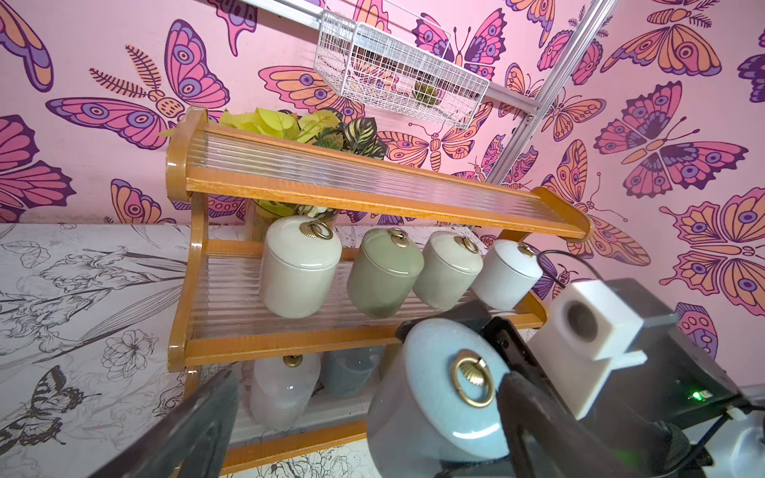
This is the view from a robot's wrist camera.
To line the gripper up with the white canister at [286, 385], it needs to move 8.9 cm left.
Along where the gripper points, the separation between its tips and the white canister at [286, 385] is 12.4 cm.
With the gripper as reference, the held canister at [447, 393] sits to the right.
Only counting the approach direction, the held canister at [447, 393] is forward of the fingertip plane by 3.1 cm.
